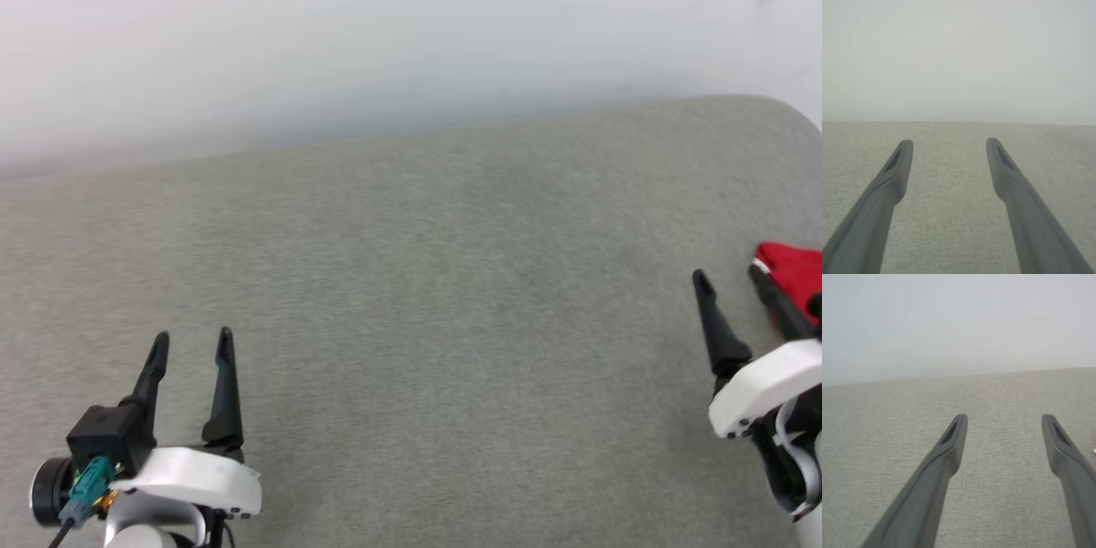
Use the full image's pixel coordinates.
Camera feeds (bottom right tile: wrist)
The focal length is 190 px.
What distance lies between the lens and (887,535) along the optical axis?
5.6 centimetres

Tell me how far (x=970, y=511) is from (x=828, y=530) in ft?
0.48

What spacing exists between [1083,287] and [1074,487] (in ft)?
1.76

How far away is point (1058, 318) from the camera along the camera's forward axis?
0.45m

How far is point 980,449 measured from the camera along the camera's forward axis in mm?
243

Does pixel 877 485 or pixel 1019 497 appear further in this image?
pixel 877 485

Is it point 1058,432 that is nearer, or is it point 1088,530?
point 1088,530

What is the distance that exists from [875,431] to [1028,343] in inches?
17.16

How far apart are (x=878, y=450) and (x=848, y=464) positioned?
0.127ft

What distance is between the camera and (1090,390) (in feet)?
0.96

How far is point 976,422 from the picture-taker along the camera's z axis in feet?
0.93

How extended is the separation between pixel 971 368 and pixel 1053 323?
273 millimetres

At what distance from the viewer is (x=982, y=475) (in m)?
0.21

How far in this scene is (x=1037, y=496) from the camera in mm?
183

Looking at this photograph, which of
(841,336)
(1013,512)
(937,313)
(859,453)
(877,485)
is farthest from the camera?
(841,336)

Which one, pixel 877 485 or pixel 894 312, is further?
pixel 894 312

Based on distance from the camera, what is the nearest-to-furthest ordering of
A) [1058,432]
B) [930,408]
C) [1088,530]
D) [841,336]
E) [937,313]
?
[1088,530]
[1058,432]
[930,408]
[937,313]
[841,336]

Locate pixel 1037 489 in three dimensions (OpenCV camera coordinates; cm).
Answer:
(8.3, 8.5, 18.8)

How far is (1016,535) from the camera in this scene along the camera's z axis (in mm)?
165

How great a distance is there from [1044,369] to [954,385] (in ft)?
1.04

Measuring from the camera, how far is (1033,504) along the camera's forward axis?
0.18m

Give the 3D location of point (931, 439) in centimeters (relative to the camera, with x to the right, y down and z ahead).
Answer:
(-3.7, 4.0, 27.7)

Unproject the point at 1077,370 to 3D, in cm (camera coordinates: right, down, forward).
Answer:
(26.5, -9.4, 37.5)
